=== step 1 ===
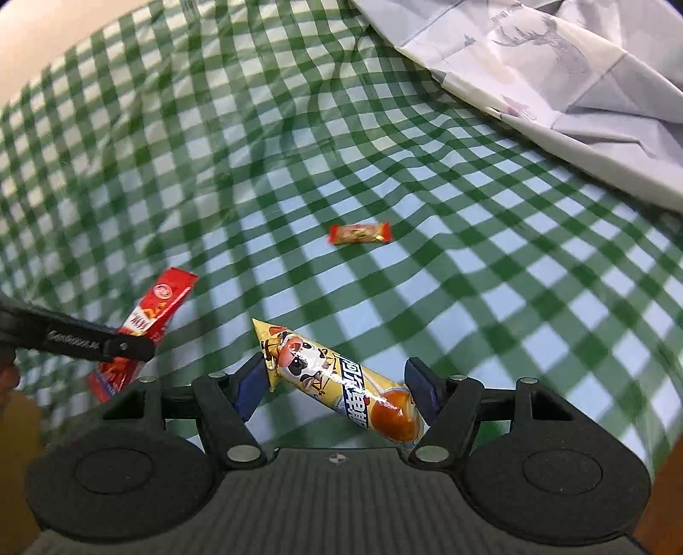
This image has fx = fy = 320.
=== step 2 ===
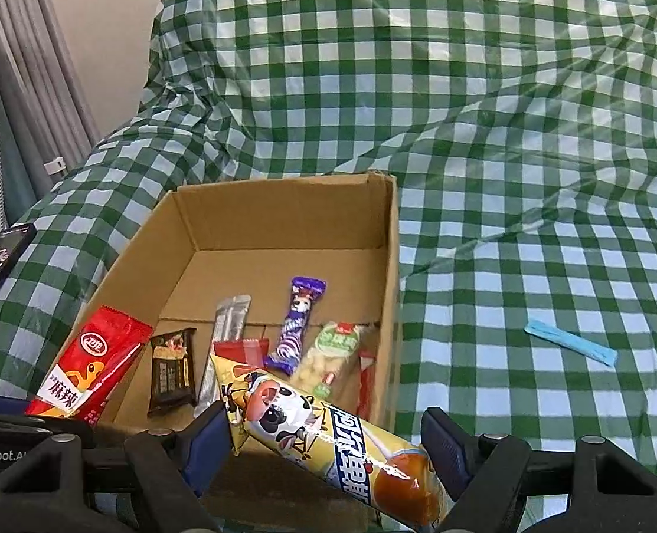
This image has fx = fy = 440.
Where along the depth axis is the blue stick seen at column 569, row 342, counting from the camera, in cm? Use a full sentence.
Measured from the camera, the blue stick seen at column 569, row 342 is 41.1 centimetres away.
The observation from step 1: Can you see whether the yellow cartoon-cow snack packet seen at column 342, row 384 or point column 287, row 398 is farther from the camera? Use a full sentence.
For the yellow cartoon-cow snack packet seen at column 342, row 384 versus point column 287, row 398, the deeper object is point column 287, row 398.
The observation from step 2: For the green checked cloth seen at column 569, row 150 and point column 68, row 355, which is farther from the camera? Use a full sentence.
Between the green checked cloth seen at column 569, row 150 and point column 68, row 355, the greater distance from the camera belongs to the green checked cloth seen at column 569, row 150.
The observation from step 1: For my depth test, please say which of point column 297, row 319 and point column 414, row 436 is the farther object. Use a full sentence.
From the camera's viewpoint, the farther of point column 297, row 319 and point column 414, row 436 is point column 297, row 319.
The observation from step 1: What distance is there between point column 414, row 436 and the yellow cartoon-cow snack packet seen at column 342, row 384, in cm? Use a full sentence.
Taking depth into account, point column 414, row 436 and the yellow cartoon-cow snack packet seen at column 342, row 384 are 3.7 centimetres apart.
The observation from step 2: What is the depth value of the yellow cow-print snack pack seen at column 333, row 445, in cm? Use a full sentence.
The estimated depth of the yellow cow-print snack pack seen at column 333, row 445 from the camera is 12.3 centimetres.
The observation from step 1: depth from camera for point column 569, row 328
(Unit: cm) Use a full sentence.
Point column 569, row 328 lies at roughly 20.2 centimetres from the camera.
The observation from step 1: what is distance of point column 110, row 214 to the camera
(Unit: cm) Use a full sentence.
The z-distance from the camera to point column 110, row 214 is 39.2 centimetres.
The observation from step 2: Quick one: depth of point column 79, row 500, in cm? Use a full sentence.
Seen from the camera, point column 79, row 500 lies at a depth of 5.9 centimetres.
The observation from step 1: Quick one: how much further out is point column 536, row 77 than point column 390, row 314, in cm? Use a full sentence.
How much farther point column 536, row 77 is than point column 390, row 314 from the camera: 15.7 centimetres.
